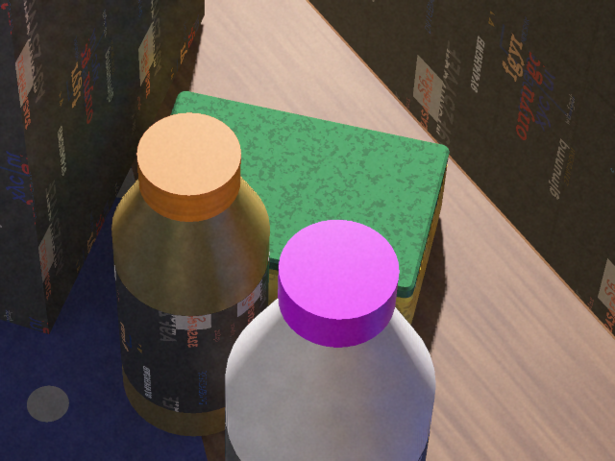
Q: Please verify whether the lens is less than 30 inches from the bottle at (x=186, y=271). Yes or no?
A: Yes
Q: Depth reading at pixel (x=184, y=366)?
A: 26.4 inches
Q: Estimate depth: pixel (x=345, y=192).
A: 28.4 inches
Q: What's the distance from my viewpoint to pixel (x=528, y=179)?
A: 44.8 inches
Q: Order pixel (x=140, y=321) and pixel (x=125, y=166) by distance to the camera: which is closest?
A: Pixel (x=140, y=321)
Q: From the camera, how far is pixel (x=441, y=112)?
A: 46.8 inches
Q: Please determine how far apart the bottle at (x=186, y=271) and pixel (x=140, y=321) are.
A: 1.3 inches
